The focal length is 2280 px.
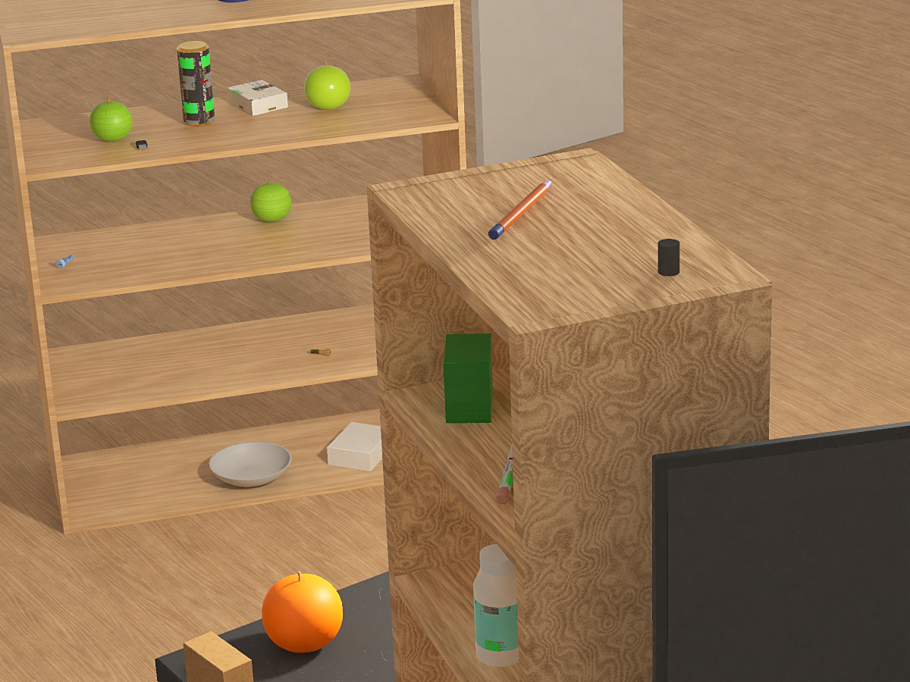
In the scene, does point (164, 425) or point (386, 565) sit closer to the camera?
point (386, 565)

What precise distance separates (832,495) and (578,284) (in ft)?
0.813

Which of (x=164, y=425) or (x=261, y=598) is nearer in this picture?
(x=261, y=598)

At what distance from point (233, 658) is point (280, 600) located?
3.57 inches

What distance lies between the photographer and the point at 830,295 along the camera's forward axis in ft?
15.341

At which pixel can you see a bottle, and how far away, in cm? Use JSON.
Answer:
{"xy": [496, 609], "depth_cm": 187.7}

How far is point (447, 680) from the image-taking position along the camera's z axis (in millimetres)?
2106

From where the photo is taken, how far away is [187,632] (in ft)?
11.762

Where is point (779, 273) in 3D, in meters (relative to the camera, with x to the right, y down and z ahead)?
(0.682, -0.141, 4.786)

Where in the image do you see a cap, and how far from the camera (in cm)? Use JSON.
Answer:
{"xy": [669, 257], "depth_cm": 169.6}

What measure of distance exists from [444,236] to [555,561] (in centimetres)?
27.6

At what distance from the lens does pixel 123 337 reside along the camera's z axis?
15.149ft

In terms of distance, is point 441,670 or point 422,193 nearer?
point 422,193

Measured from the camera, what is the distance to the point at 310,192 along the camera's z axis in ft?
17.463

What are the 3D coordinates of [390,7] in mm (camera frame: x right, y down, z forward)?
(-103, -534, 3658)

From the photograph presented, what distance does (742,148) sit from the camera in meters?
5.486

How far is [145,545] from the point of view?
3.842 meters

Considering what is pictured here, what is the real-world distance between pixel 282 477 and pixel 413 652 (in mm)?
1959

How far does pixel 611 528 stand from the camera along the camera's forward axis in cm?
171.2
